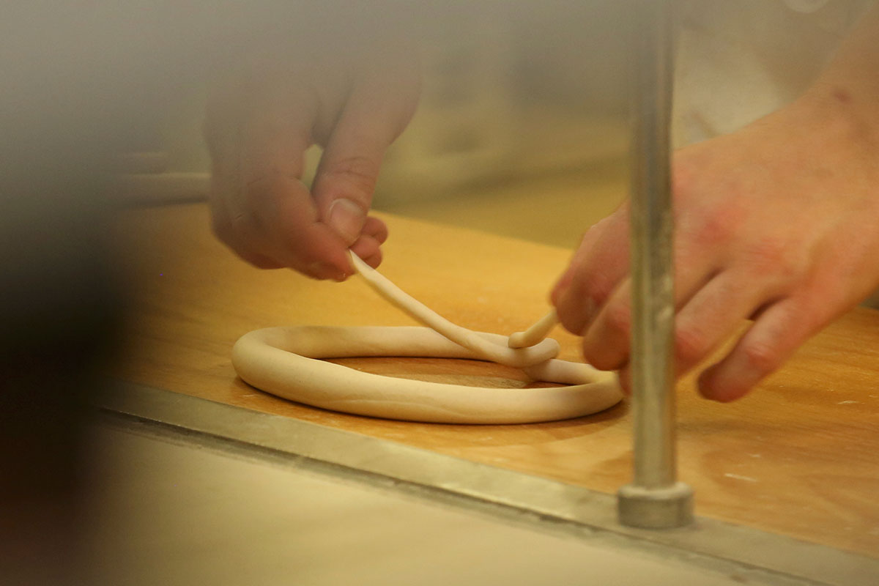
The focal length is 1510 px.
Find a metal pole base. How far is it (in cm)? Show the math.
Position in the image: (655, 506)
Edges: (618, 507), (691, 505)
Span in pixels = sqrt((691 - 618)^2 + (507 - 505)^2) = 73 px
True span: about 2.9 cm
Depth = focal length * true span / span in pixels = 1510 * 2.9 / 73 = 60.0 cm
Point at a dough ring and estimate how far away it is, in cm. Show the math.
Position in the image: (419, 399)
Edges: (232, 351), (620, 391)
Span in pixels = sqrt((620 - 232)^2 + (391 - 351)^2) = 390 px
True span: about 20.0 cm
Depth = focal length * true span / span in pixels = 1510 * 20.0 / 390 = 77.4 cm
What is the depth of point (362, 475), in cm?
65.2
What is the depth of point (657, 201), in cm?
56.3
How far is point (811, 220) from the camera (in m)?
0.73
